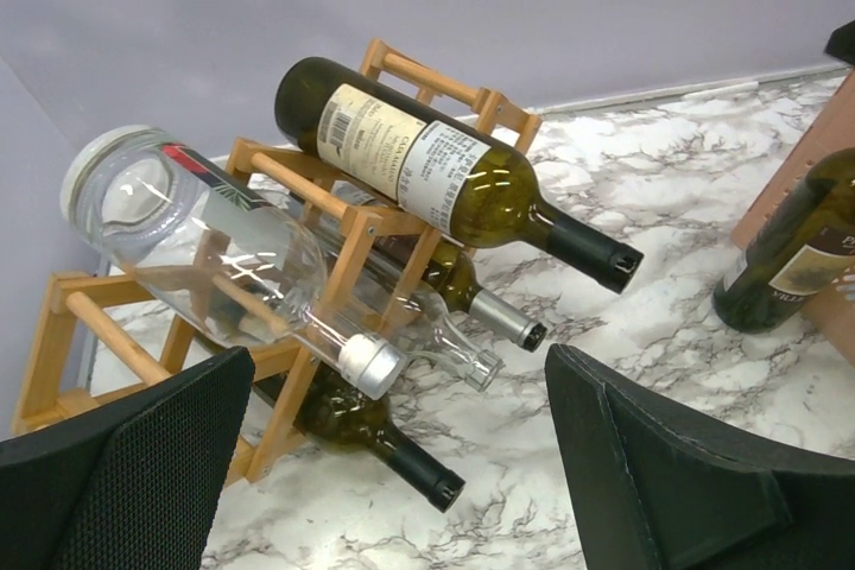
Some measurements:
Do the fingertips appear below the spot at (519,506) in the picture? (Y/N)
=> N
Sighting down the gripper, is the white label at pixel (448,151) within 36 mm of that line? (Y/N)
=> N
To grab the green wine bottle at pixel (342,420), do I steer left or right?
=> left
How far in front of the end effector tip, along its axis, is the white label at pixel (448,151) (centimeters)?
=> 20.3
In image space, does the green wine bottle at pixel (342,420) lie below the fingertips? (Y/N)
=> Y
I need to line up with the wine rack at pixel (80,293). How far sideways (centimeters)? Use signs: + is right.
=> -20.4
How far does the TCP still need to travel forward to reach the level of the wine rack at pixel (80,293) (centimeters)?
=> 12.2
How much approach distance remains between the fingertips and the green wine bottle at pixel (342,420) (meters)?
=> 0.101
